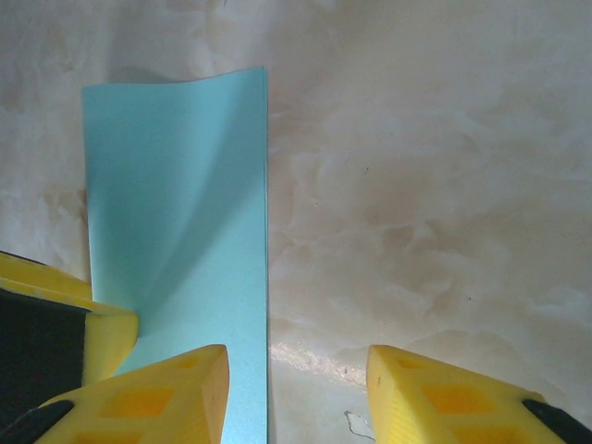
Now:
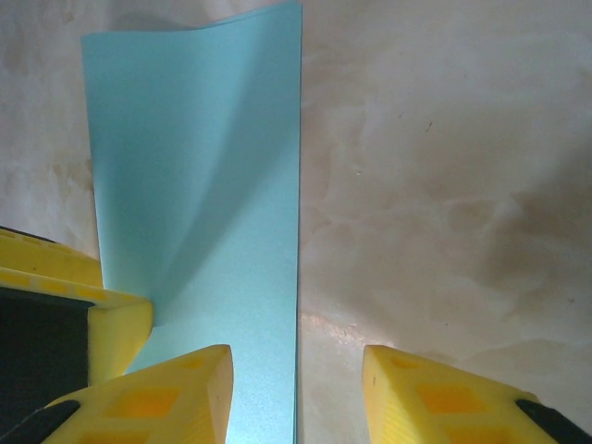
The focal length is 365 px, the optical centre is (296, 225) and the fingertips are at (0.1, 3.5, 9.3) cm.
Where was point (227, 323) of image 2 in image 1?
[206, 328]
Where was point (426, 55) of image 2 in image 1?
[363, 118]
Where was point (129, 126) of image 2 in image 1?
[122, 163]
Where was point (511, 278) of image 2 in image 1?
[428, 284]
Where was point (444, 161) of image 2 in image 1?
[378, 196]
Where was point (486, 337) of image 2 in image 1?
[413, 331]
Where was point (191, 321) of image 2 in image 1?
[174, 329]
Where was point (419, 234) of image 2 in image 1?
[361, 252]
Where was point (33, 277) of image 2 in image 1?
[35, 288]
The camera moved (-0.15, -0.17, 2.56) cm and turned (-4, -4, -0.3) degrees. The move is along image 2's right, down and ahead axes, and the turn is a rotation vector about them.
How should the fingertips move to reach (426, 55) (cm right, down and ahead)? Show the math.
Same point in image 1: (363, 118)
Lens distortion: small
Without the rotation = (363, 118) rotated by (4, 4, 0.3) degrees = (392, 88)
Shift in x = 392 - 426 = -34 px
Pixels from centre = 392 - 296 = 96 px
Depth = (focal length * move right - pixels from centre * move ahead) / shift = (365 * (-0.15) - 96 * 2.56) / (-34) = (-54.75 - 245.76) / (-34) = -300.51 / (-34) = 8.8 cm
Right of the camera = (x - centre x) * depth / focal length = (426 - 296) * 8.8 / 365 = 3.1 cm
Down from the camera = (y - centre y) * depth / focal length = (55 - 225) * 8.8 / 365 = -4.1 cm
From the fingertips = (right, down, depth) - fingertips = (3.1, -4.1, 8.8) - (0.1, 3.5, 9.3) = (3.0, -7.6, -0.5) cm
Would closing now pinch that exact spot? no
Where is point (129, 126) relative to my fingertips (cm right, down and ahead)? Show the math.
Same point in image 1: (122, 163)
Lens distortion: small
Without the rotation = (122, 163) rotated by (4, 4, 0.3) degrees = (150, 138)
Shift in x = 150 - 129 = 21 px
Pixels from centre = 150 - 296 = -146 px
Depth = (focal length * move right - pixels from centre * move ahead) / shift = (365 * (-0.15) - (-146) * 2.56) / 21 = (-54.75 - (-373.76)) / 21 = 319.01 / 21 = 15.2 cm
Right of the camera = (x - centre x) * depth / focal length = (129 - 296) * 15.2 / 365 = -7.0 cm
Down from the camera = (y - centre y) * depth / focal length = (126 - 225) * 15.2 / 365 = -4.1 cm
From the fingertips = (right, down, depth) - fingertips = (-7.0, -4.1, 15.2) - (0.1, 3.5, 9.3) = (-7.1, -7.6, 5.9) cm
Would closing now pinch that exact spot? no
